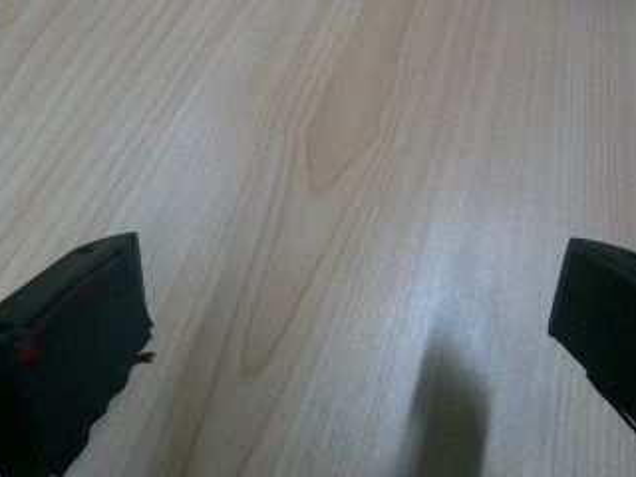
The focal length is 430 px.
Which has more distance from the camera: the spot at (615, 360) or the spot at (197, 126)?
The spot at (197, 126)
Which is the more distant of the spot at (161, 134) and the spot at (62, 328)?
The spot at (161, 134)
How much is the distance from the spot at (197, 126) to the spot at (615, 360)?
About 12.9 cm
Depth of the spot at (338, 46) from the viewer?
About 16.9 cm
